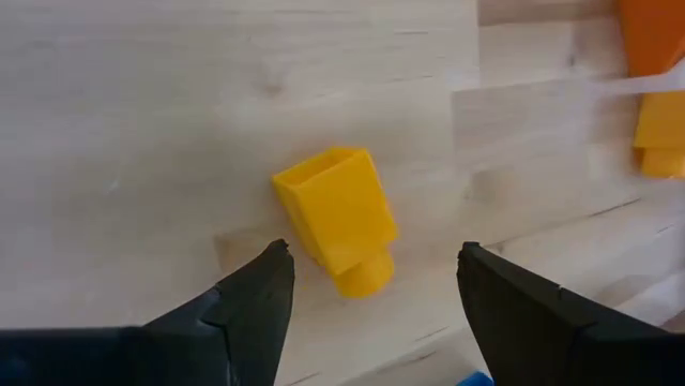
In the wrist camera view, aligning the jaws with the orange block near x=653, y=17 takes a move of 0.172 m to the right and 0.085 m up.
The horizontal offset in the image from the tool tip to the yellow block near x=329, y=189 is 0.016 m to the left.
In the gripper's own frame, the yellow block near x=329, y=189's up/down displacement from the approach line is 0.017 m up.
Along the tool axis, the orange block near x=653, y=17 sits beyond the tool tip by 0.133 m.
